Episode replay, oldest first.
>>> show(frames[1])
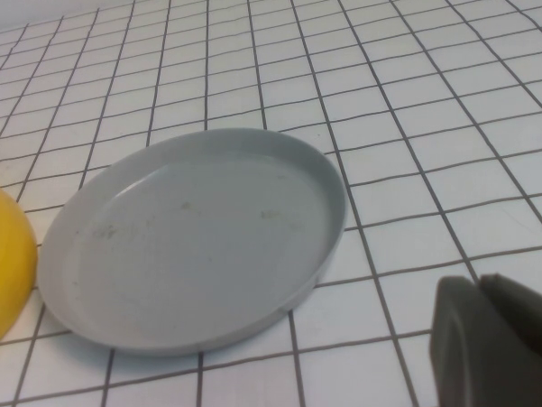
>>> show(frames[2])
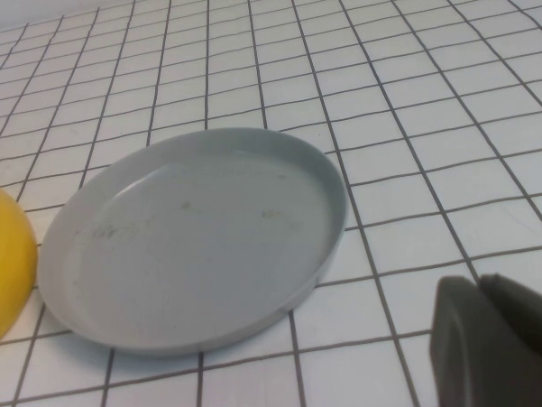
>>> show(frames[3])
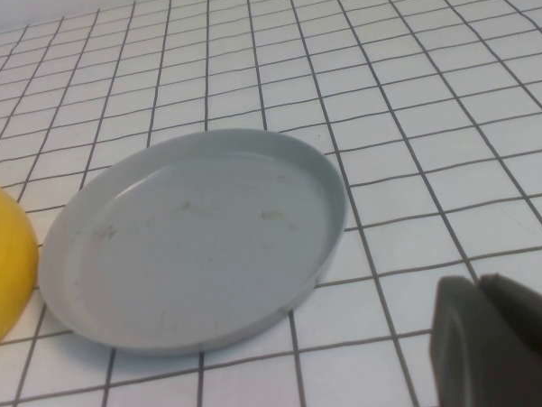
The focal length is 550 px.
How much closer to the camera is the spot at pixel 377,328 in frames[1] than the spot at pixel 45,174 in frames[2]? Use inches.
6.7
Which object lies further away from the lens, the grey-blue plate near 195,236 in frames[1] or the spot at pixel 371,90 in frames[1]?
spot at pixel 371,90 in frames[1]
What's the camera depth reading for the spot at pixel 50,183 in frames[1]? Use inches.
16.9
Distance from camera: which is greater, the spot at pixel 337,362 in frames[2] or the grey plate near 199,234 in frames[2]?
grey plate near 199,234 in frames[2]
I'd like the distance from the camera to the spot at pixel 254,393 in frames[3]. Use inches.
10.1
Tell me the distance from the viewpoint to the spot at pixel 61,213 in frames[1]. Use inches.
14.1
